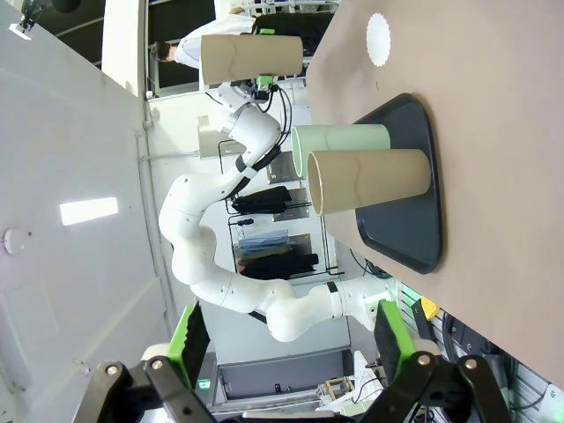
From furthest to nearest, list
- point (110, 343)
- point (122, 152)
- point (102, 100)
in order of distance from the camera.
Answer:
point (122, 152)
point (102, 100)
point (110, 343)

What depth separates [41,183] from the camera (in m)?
1.92

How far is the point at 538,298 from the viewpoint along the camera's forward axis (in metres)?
0.23

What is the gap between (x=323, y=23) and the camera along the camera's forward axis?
208.2cm

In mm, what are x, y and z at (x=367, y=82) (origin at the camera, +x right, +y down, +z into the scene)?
(153, -260, 556)

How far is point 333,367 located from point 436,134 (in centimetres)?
484.5

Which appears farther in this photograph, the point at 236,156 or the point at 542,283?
the point at 236,156

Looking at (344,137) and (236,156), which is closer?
(344,137)

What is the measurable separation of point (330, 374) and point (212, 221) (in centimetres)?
292.6

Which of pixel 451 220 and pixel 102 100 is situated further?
pixel 102 100

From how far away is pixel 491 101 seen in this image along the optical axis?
25.8cm

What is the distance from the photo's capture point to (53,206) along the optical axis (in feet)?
6.76

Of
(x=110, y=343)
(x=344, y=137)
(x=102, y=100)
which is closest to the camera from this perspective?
(x=344, y=137)

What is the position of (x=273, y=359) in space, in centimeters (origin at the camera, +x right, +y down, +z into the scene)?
(-20.7, 210.8, 451.3)

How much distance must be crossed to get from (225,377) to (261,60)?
15.899ft

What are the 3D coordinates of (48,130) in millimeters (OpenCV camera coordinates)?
(-1937, -717, 2003)

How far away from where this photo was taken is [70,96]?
7.623 ft

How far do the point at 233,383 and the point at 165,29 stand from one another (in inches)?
216.20

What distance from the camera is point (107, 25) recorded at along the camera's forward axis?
366.2 centimetres

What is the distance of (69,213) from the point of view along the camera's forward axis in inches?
89.64

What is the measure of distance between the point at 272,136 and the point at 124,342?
3.06 m

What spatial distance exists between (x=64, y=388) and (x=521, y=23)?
2.77 meters

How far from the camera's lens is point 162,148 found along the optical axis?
426.7cm
